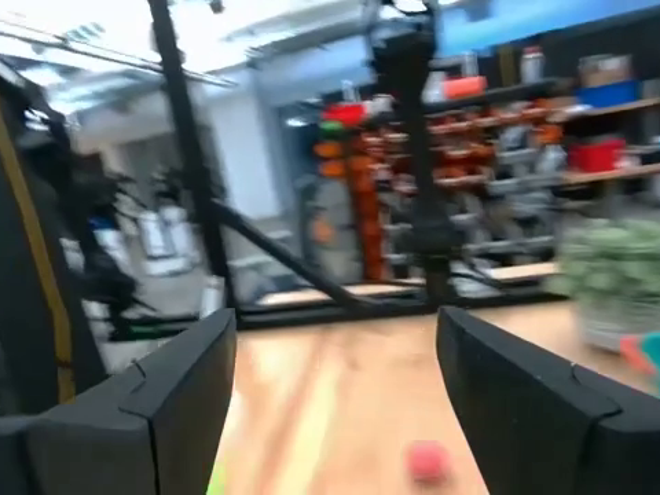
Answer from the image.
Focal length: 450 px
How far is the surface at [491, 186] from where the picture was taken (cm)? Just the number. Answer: 215.7
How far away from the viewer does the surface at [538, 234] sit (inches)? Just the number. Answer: 84.8
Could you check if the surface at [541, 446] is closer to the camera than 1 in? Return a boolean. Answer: false
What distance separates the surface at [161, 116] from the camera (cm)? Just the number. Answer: 430.1
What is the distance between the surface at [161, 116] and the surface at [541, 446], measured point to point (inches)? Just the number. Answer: 187.2
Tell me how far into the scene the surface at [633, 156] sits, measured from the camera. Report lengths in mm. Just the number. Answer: 2115
